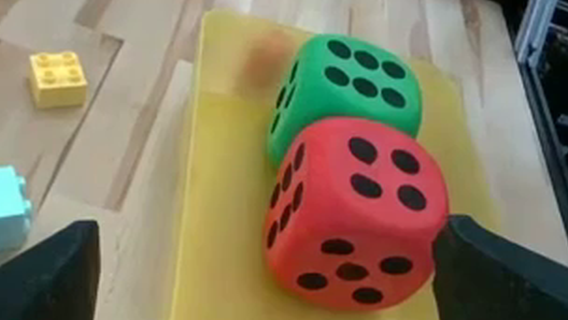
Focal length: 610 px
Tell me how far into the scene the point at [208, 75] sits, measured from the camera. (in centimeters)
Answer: 44.3cm
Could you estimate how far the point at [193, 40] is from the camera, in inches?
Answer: 19.0in
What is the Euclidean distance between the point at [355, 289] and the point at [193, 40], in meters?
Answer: 0.246m
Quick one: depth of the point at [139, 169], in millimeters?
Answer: 379mm
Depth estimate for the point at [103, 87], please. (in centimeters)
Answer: 41.3cm
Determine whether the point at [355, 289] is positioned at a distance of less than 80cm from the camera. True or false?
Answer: True
